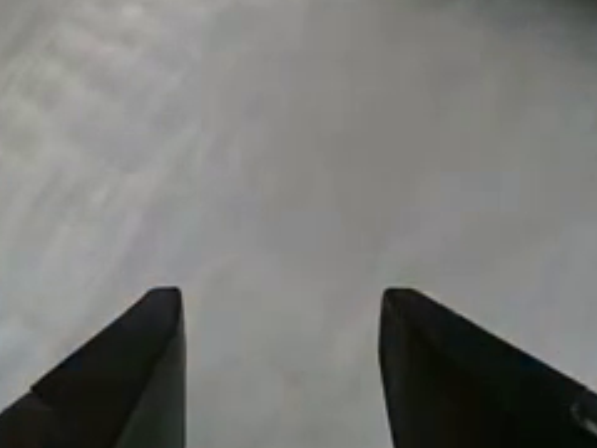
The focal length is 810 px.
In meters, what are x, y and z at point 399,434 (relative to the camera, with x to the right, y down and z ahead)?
(0.012, 0.025, 0.099)

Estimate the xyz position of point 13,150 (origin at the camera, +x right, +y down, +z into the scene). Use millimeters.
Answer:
(-58, -15, 157)

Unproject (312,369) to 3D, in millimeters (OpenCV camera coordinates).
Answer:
(2, 30, 168)

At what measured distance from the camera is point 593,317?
196mm

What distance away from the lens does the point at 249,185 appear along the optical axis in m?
0.174

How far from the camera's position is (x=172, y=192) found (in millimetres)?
167

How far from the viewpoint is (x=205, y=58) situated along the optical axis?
17.8 centimetres

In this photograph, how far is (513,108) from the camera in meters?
0.204

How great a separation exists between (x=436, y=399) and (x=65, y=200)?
0.315 ft

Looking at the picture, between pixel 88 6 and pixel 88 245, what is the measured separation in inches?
2.13

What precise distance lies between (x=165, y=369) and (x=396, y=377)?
1.18 inches

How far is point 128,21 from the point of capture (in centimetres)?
17.4

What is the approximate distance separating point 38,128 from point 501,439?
118 millimetres

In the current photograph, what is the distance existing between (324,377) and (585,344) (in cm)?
6.5

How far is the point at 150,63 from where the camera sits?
0.173 metres

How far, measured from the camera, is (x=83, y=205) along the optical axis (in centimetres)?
15.9

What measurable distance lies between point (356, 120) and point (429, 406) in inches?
4.22

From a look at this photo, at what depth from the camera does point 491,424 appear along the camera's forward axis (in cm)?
7.5
